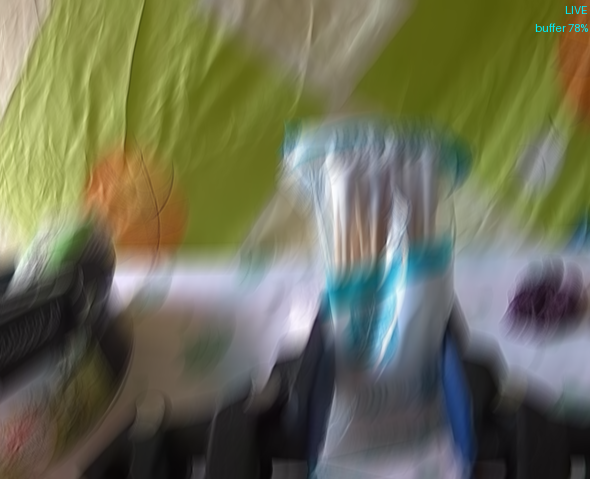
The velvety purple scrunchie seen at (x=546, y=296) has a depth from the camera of 25cm.
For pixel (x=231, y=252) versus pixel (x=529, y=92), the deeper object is pixel (x=231, y=252).
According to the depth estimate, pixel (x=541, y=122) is 33cm from the camera.
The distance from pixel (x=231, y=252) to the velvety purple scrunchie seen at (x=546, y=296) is 34cm.
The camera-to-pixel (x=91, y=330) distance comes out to 25cm.
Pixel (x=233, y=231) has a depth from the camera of 45cm.
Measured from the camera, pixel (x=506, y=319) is 27cm away.
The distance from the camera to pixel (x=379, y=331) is 10cm.
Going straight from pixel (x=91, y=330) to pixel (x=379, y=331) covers 23cm.
